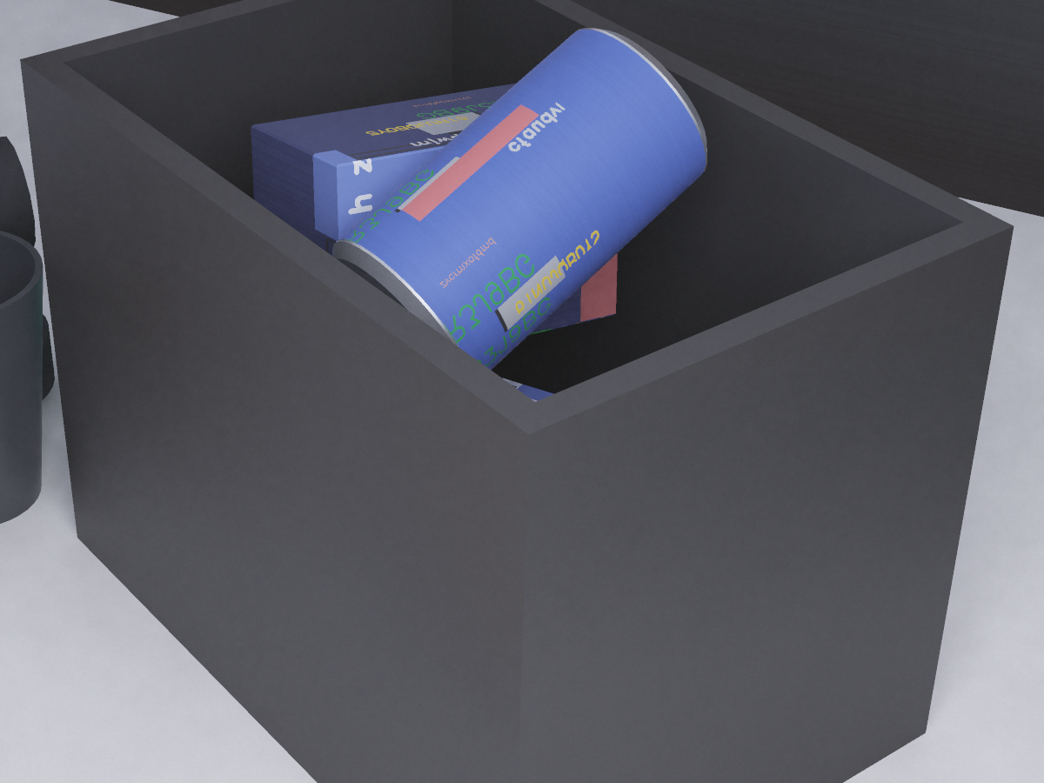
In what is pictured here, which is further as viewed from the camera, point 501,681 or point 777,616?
point 777,616

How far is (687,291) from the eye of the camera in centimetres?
80.0

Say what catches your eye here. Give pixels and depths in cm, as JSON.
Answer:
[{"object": "can", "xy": [533, 195], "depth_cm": 67.2}]

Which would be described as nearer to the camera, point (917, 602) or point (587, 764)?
point (587, 764)

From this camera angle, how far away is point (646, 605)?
2.090 ft

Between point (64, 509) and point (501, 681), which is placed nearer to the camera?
point (501, 681)

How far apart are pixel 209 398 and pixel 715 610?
19.4 centimetres

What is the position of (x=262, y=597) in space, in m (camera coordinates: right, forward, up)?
(-0.093, 0.746, -0.074)

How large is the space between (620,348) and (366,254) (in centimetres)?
20.5

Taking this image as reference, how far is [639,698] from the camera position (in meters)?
0.658

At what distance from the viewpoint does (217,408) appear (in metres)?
0.723

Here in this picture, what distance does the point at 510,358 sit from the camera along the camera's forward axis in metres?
0.918

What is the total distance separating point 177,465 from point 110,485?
72 mm

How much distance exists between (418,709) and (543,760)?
0.054 metres

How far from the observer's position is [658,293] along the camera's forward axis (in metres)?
0.816

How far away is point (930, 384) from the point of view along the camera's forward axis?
2.238 feet

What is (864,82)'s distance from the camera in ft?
4.047

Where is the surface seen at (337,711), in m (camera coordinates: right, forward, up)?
(-0.065, 0.727, -0.112)
